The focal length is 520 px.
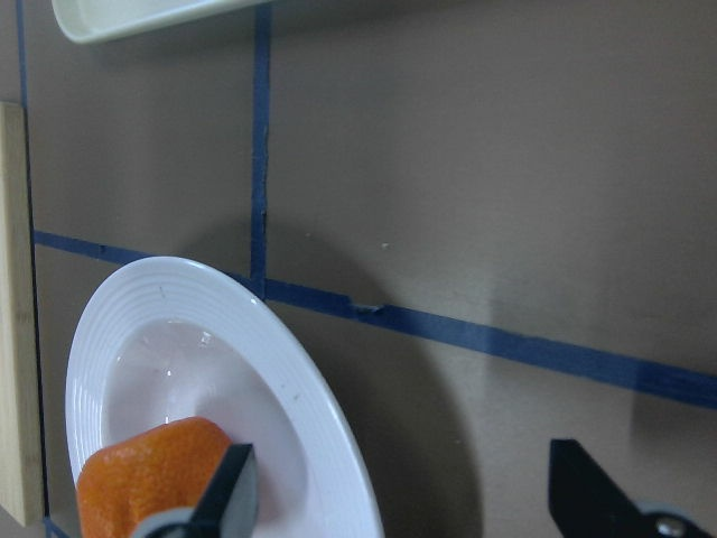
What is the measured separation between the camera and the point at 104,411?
28.9 cm

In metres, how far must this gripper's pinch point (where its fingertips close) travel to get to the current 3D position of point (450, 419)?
0.039

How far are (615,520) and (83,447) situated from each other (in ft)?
0.950

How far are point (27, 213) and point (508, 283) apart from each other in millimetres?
361

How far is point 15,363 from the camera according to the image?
398 millimetres

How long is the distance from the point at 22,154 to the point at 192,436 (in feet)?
0.878

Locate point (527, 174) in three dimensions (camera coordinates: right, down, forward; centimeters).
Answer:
(5.3, -3.0, 16.7)

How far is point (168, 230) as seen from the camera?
0.283 metres

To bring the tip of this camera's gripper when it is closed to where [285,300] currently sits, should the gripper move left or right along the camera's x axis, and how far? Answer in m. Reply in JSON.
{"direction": "left", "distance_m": 0.046}

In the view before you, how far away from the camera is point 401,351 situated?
0.202 metres

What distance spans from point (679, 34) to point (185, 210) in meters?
0.224

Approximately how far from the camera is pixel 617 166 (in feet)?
0.499

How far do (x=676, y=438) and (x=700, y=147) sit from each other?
0.271ft

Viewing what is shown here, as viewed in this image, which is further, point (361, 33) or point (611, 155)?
point (361, 33)

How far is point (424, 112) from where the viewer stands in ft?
0.612

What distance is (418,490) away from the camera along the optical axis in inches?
8.06

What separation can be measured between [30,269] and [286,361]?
0.966ft

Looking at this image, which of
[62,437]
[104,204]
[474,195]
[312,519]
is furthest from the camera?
[62,437]

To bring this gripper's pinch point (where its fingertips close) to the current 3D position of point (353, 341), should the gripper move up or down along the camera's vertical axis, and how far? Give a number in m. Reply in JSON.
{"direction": "up", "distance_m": 0.028}

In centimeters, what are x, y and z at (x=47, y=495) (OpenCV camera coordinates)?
(-25.4, 18.4, 42.0)

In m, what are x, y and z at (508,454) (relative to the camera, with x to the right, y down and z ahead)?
(0.051, 0.065, 0.182)

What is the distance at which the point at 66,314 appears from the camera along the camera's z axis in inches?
14.35

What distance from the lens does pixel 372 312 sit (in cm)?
20.9

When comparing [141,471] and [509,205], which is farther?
[141,471]

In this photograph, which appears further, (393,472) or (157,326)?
(157,326)

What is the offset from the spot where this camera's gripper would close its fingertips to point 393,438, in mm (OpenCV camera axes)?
(1, 10, 49)

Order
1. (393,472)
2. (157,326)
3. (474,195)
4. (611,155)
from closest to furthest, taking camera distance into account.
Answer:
1. (611,155)
2. (474,195)
3. (393,472)
4. (157,326)
